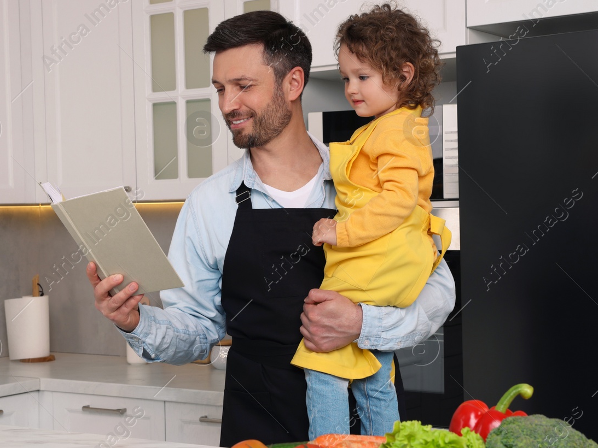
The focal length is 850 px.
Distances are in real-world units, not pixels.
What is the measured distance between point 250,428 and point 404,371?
781 mm

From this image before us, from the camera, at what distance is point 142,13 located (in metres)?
2.94

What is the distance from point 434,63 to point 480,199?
1.58 feet

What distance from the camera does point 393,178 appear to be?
1549 millimetres

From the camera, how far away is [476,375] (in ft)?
6.83

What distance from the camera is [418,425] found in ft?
3.28

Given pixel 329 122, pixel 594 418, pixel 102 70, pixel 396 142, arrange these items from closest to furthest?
pixel 396 142
pixel 594 418
pixel 329 122
pixel 102 70

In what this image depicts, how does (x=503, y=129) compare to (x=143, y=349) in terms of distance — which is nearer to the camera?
(x=143, y=349)

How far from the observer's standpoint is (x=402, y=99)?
1.66m

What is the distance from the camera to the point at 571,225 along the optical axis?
194 centimetres

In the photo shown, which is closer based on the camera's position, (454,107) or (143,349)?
(143,349)

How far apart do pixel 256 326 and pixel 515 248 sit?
2.30 feet

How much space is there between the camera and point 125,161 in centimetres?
298

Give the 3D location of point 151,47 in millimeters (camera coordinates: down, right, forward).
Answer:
(-607, -507, 2945)

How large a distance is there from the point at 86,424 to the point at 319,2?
60.4 inches

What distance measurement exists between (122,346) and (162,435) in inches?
29.5

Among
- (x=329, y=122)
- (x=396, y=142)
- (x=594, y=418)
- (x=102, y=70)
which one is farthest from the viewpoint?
(x=102, y=70)

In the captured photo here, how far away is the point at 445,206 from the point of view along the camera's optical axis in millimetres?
2230

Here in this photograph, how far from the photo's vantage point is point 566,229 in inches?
76.5

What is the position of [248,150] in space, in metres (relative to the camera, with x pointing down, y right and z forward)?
(-0.15, -0.11, 1.77)

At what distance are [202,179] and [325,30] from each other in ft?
2.26

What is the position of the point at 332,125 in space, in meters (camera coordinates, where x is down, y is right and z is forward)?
(-0.28, 0.09, 2.40)

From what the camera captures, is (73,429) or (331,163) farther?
(73,429)
